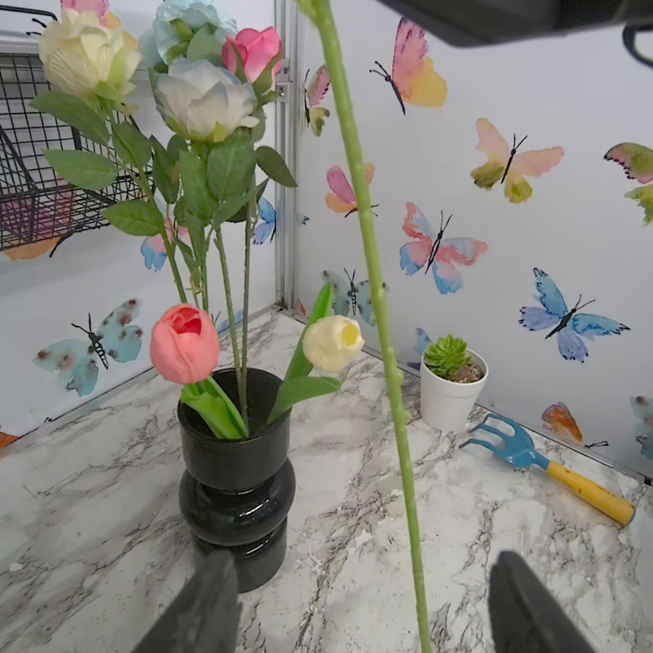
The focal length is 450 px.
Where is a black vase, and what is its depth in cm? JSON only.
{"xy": [240, 475], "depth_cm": 35.4}
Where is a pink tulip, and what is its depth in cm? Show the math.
Pixel: (186, 342)
Edge pixels: (185, 304), (185, 384)
Span in the image = 384 − 304 = 80 px
Actual span ≈ 3.9 cm
Depth = focal length × actual span / span in the image = 450 × 3.9 / 80 = 21.9 cm
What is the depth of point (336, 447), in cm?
59.2
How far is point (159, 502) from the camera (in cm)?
49.5
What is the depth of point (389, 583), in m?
0.445
